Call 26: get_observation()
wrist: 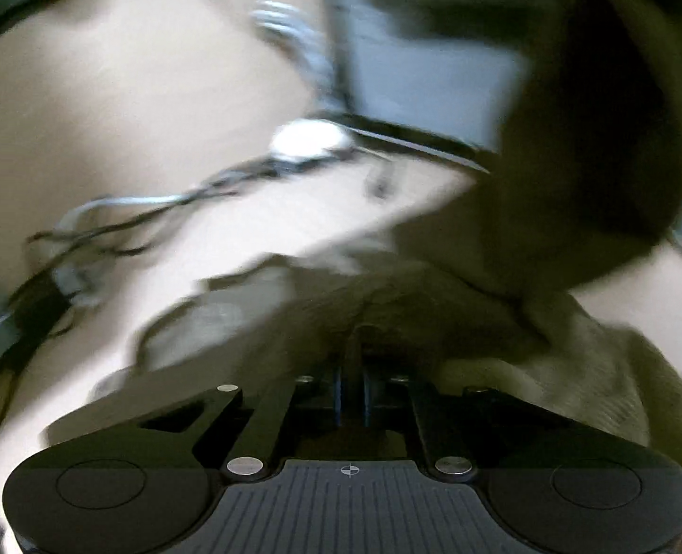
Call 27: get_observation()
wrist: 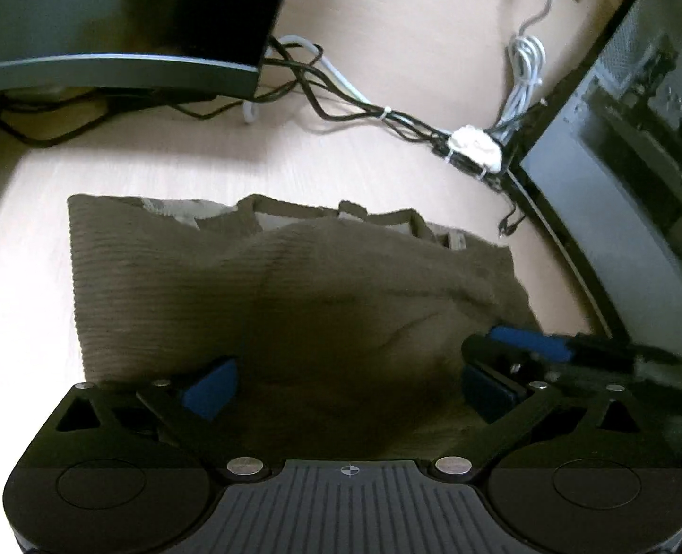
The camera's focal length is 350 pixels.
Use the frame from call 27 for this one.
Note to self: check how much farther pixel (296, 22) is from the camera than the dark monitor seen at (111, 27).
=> 0.186 meters, approximately.
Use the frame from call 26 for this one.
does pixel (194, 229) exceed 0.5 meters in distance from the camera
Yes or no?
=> no
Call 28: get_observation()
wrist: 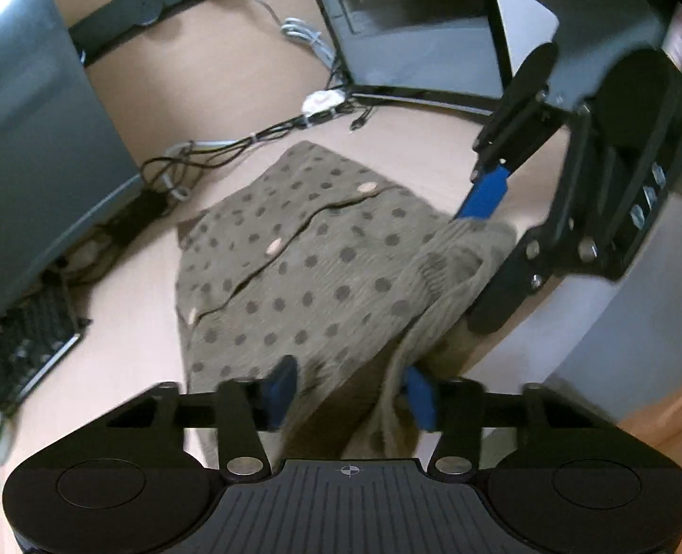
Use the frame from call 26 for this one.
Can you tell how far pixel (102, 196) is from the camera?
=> Somewhere near 0.303 meters.
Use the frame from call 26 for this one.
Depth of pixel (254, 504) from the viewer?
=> Roughly 0.051 meters.
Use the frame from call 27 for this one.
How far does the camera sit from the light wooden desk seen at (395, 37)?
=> I'd estimate 0.329 meters.
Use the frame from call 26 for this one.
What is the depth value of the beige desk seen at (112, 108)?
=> Somewhere near 0.274 meters.
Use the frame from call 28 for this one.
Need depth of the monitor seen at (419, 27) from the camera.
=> Estimated at 0.378 meters.
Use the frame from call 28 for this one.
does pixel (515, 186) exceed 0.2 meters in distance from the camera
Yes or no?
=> yes
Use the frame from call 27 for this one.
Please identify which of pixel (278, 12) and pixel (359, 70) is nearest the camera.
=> pixel (278, 12)
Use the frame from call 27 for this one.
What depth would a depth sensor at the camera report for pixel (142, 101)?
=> Looks like 0.255 meters.
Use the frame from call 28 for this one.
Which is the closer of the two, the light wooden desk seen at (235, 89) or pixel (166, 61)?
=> Pixel (166, 61) is in front.
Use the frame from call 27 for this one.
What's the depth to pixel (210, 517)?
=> Maybe 0.046 meters.
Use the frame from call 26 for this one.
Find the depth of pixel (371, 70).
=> 0.332 meters.
